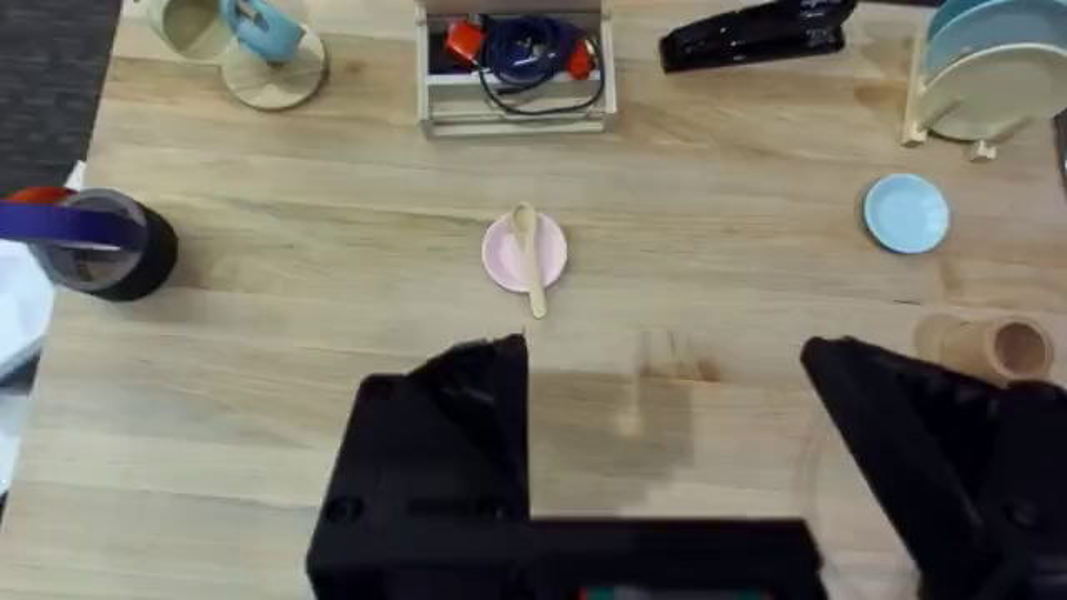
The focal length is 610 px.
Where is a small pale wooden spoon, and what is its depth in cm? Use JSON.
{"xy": [524, 215], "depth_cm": 57.1}
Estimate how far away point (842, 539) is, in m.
0.530
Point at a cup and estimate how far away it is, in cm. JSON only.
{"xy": [269, 32], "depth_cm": 49.7}
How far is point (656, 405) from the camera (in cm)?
55.1
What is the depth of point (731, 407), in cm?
55.1
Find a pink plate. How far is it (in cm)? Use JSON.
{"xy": [502, 255], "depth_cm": 57.1}
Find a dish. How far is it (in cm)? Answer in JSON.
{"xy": [906, 207], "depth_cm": 58.1}
